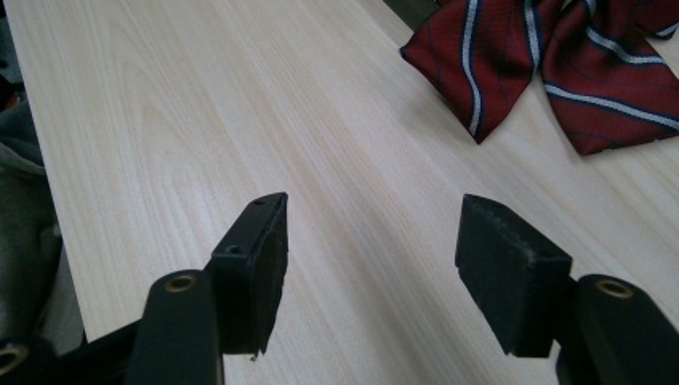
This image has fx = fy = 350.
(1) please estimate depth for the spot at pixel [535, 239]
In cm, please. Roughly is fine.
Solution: About 7 cm
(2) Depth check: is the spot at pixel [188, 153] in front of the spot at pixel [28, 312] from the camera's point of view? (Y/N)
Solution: Y
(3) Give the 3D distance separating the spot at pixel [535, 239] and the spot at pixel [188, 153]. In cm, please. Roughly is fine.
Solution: About 18 cm
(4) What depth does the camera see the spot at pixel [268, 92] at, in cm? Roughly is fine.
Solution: About 20 cm
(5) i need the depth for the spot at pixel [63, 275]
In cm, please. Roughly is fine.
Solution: About 26 cm
